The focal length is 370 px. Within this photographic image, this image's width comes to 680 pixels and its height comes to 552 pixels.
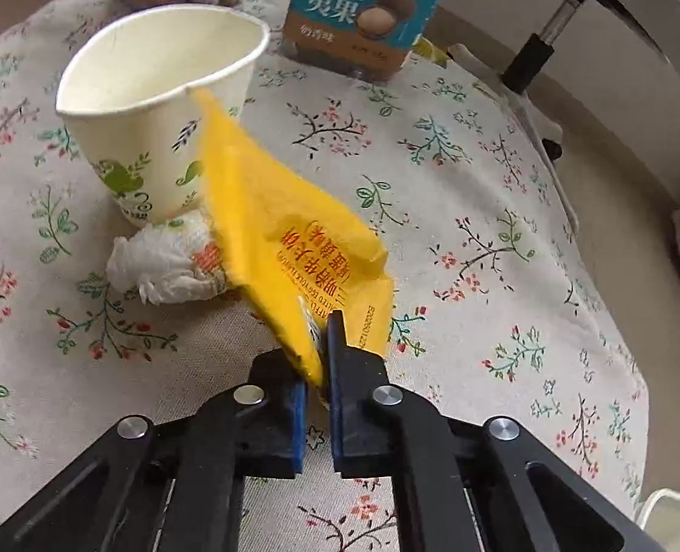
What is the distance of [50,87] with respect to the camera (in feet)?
0.532

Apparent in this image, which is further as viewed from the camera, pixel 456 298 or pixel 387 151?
pixel 387 151

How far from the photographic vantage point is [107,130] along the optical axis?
0.086 meters

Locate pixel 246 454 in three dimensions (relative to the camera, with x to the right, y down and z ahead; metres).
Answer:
(-0.019, 0.037, 0.069)

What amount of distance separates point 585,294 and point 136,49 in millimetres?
359

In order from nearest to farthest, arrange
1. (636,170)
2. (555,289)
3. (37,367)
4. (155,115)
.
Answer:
(155,115), (37,367), (555,289), (636,170)

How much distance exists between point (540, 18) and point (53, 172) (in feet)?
3.854

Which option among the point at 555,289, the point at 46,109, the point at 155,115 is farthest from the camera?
the point at 555,289

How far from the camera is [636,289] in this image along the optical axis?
0.752m

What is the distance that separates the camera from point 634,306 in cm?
71.8

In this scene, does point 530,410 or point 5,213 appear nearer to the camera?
point 5,213

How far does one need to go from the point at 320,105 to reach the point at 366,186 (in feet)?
0.215

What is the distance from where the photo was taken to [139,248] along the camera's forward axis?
0.125 metres

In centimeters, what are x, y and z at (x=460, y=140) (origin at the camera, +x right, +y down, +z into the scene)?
(8.8, -9.6, 24.9)

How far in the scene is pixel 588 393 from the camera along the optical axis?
0.203 metres

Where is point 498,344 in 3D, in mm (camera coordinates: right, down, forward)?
(89, 41, 196)

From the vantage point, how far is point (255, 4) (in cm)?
25.1

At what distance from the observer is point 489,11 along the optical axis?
0.816 metres

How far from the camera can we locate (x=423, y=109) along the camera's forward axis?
247mm

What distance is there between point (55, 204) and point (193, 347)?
100mm

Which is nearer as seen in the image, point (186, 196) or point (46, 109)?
point (186, 196)

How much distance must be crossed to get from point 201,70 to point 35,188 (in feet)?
0.360

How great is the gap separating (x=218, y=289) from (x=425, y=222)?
124 millimetres
